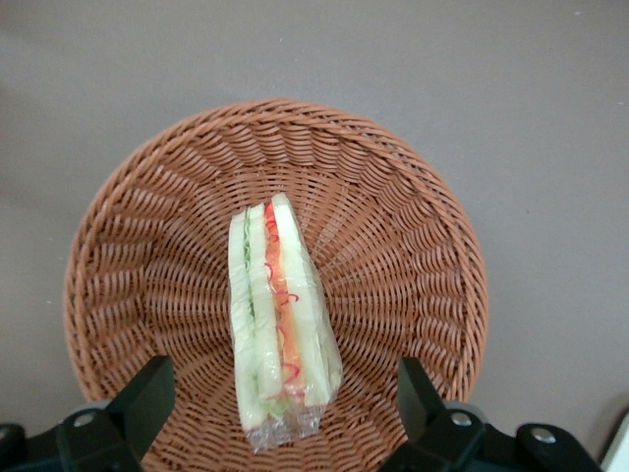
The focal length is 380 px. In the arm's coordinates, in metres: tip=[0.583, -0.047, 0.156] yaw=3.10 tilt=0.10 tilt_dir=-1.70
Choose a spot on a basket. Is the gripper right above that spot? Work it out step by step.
Basket: pixel (147, 246)
Spot straight below the gripper: (293, 334)
Error right in the image ~ -0.118 m
Error up in the image ~ 0.041 m
Image right, in the arm's axes = (cos(yaw), sin(yaw)) = (cos(3.10), sin(3.10)) = (-0.999, 0.042)
Image up, in the arm's axes = (-sin(yaw), cos(yaw)) = (-0.042, -0.999)
Move = error right * image right + error up * image up = -0.118 * (-0.999, 0.042) + 0.041 * (-0.042, -0.999) = (0.116, -0.046) m
Goal = tip + move = (0.583, -0.047) + (0.116, -0.046) = (0.699, -0.093) m
Length of the move = sqrt(0.116**2 + (-0.046)**2) = 0.125 m
Lined up (within 0.02 m)? 0.125 >= 0.02, so no
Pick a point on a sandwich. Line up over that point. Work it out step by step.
Sandwich: pixel (280, 305)
Spot straight below the gripper: (293, 334)
Error right in the image ~ -0.008 m
Error up in the image ~ 0.014 m
Image right, in the arm's axes = (cos(yaw), sin(yaw)) = (cos(3.10), sin(3.10)) = (-0.999, 0.042)
Image up, in the arm's axes = (-sin(yaw), cos(yaw)) = (-0.042, -0.999)
Move = error right * image right + error up * image up = -0.008 * (-0.999, 0.042) + 0.014 * (-0.042, -0.999) = (0.007, -0.014) m
Goal = tip + move = (0.583, -0.047) + (0.007, -0.014) = (0.590, -0.061) m
Length of the move = sqrt(0.007**2 + (-0.014)**2) = 0.016 m
Lined up before the move (within 0.02 m)? 0.016 < 0.02, so yes
